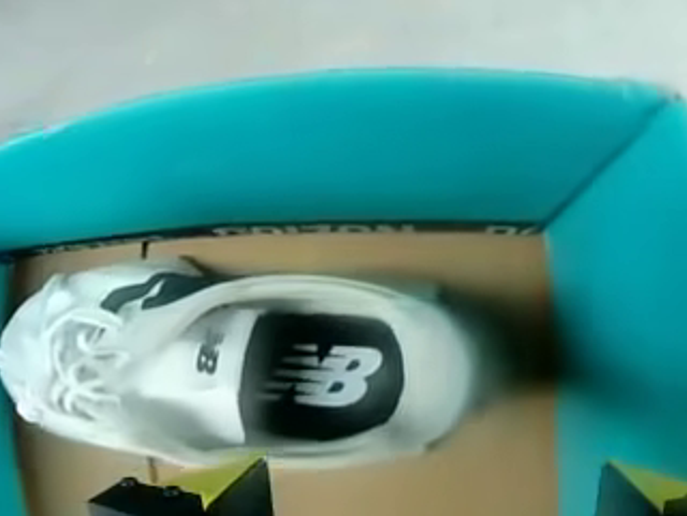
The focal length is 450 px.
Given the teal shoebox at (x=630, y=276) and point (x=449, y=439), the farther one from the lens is point (x=449, y=439).
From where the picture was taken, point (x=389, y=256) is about 25.6 cm away.
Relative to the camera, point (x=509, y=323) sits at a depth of 23.9 cm.
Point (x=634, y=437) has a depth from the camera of 13.7 cm.
